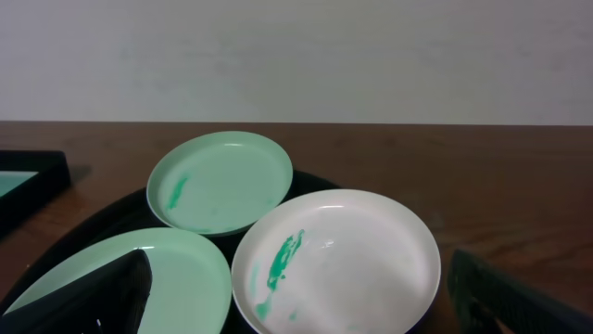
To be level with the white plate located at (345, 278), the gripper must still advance 13.4 centimeters.
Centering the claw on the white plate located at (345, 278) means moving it 4.6 centimeters right and 13.6 centimeters down.
